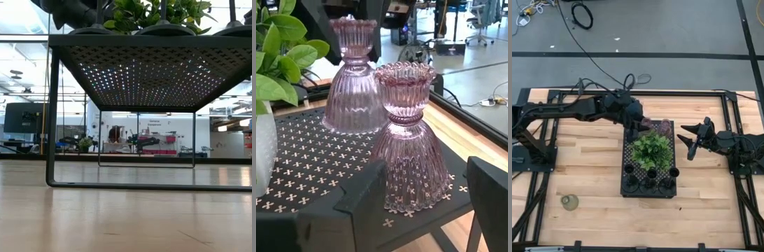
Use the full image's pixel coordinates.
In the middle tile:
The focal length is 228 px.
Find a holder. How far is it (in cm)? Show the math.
Location: (353, 77)
Edges: (353, 133), (363, 20)
Span in pixels = sqrt((363 - 353)^2 + (133 - 20)^2) = 113 px
Actual span ≈ 9.3 cm
Distance from the camera = focal length * actual span / span in pixels = 228 * 9.3 / 113 = 18.8 cm
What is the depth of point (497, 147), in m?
0.443
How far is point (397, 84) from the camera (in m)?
0.125
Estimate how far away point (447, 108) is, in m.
0.579
